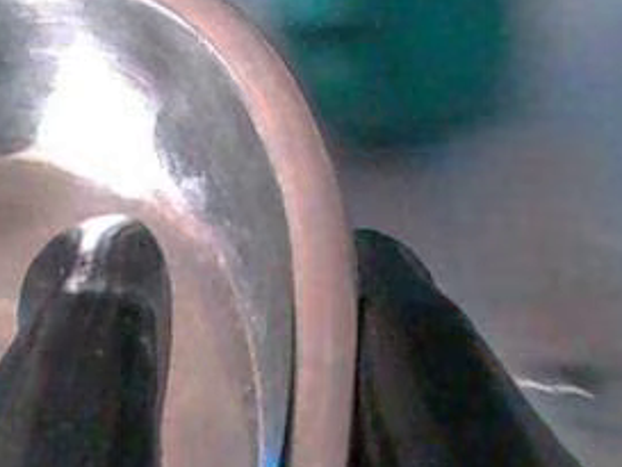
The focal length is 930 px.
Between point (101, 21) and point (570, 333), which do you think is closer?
point (101, 21)

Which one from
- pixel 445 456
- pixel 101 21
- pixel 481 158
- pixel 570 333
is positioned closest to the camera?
pixel 445 456

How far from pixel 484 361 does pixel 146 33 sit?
2.89 inches

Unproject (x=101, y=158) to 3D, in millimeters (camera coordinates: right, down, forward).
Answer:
(-35, -13, 153)

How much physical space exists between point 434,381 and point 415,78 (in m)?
0.179

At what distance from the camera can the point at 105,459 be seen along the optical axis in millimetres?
65

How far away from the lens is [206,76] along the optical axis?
11.6cm

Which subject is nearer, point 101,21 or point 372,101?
point 101,21

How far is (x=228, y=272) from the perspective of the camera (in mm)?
127

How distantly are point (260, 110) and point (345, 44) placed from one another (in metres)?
0.143

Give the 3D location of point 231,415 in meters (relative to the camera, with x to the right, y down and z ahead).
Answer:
(-0.010, 0.023, 0.116)

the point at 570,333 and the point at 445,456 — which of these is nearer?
the point at 445,456

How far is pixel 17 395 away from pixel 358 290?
30mm

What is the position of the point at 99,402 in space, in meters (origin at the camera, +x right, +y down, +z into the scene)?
(-0.016, 0.013, 0.069)

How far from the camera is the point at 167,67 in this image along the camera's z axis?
127 mm

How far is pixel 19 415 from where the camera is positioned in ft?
0.219

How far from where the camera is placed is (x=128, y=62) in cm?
13.5

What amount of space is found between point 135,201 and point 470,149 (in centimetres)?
12.3

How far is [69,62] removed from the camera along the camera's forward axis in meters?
0.145

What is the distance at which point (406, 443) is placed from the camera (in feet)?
0.222

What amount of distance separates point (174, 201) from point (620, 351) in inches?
3.61

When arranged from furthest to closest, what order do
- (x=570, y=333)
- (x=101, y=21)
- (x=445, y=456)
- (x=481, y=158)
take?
(x=481, y=158), (x=570, y=333), (x=101, y=21), (x=445, y=456)

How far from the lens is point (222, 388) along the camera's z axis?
11.9 cm
